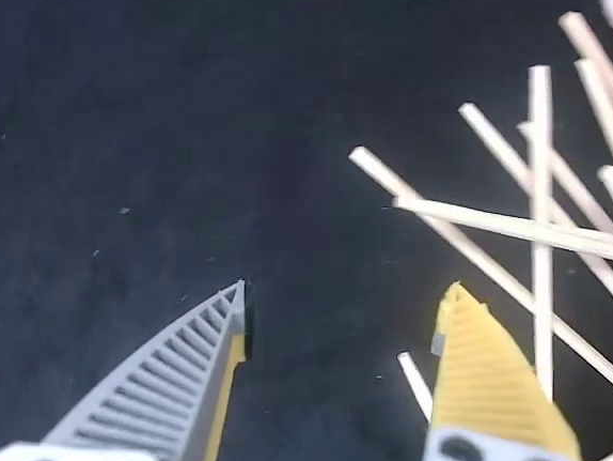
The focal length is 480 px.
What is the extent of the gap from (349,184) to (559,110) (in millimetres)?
80

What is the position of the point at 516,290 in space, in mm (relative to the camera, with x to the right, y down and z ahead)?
(82, 23, 191)

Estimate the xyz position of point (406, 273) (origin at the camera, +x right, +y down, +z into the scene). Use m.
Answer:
(0.039, 0.017, 0.191)

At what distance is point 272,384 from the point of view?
204 mm

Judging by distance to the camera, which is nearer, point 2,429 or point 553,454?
point 553,454

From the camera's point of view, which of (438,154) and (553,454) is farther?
(438,154)

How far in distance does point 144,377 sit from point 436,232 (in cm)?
12.7

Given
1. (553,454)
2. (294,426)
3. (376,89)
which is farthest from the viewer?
(294,426)

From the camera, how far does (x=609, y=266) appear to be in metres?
0.19

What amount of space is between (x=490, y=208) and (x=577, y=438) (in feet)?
0.34

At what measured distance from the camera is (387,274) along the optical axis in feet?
0.63

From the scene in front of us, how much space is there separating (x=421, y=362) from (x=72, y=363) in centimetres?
14.6

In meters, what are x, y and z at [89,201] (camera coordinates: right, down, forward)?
(-0.086, -0.011, 0.192)

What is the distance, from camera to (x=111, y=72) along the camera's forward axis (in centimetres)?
18.2

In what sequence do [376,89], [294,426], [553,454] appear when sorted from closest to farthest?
1. [553,454]
2. [376,89]
3. [294,426]

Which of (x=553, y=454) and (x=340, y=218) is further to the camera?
(x=340, y=218)

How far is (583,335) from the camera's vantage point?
193mm

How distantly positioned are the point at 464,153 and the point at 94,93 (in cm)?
14.1

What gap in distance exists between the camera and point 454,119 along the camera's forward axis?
17.9cm

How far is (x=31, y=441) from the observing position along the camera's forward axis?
0.21 m

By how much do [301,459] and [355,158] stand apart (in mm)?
129

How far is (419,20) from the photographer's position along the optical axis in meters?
0.17

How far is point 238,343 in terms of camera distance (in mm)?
116
